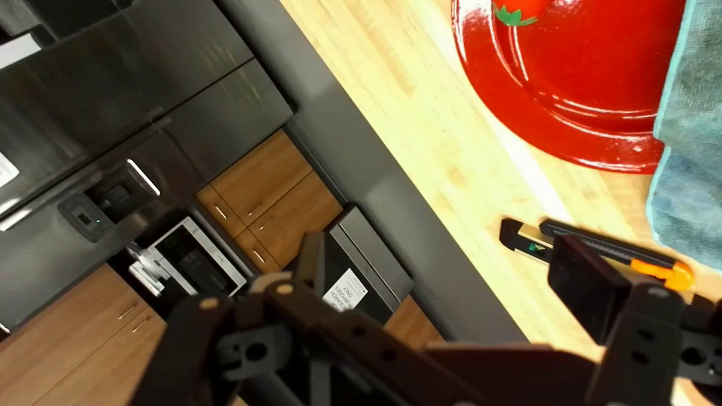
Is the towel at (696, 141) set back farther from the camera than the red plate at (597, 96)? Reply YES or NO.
NO

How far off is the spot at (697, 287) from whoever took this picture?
16.4 inches

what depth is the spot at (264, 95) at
101.7 inches

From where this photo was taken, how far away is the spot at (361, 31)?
19.3 inches

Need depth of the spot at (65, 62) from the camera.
78.9 inches

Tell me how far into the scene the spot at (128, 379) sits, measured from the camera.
92.5 inches

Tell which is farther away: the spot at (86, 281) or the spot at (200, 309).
The spot at (86, 281)

